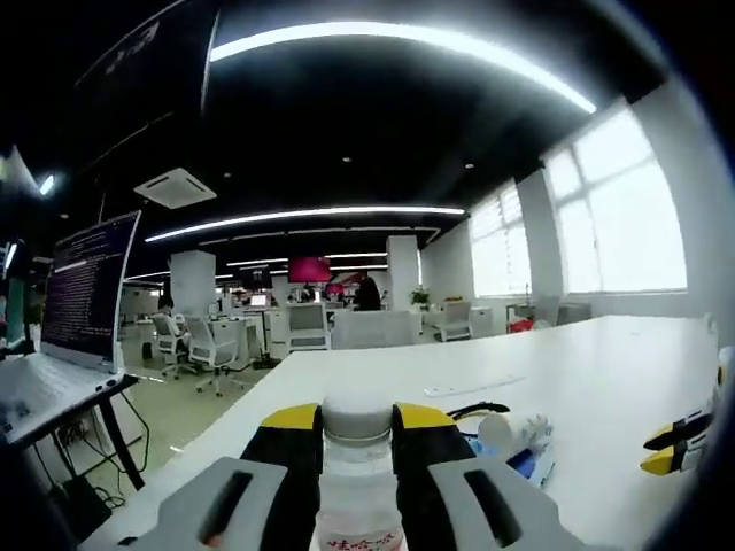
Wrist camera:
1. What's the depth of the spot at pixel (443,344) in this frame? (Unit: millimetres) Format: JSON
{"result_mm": 1085}
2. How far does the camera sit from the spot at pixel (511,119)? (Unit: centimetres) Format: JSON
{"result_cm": 183}
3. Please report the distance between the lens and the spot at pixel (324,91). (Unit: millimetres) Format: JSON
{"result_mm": 1679}
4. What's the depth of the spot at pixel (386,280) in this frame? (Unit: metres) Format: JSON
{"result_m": 5.42}
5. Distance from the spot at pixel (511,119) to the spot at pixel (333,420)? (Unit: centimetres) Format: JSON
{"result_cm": 313}
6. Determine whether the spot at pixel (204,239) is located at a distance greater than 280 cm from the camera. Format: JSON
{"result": true}
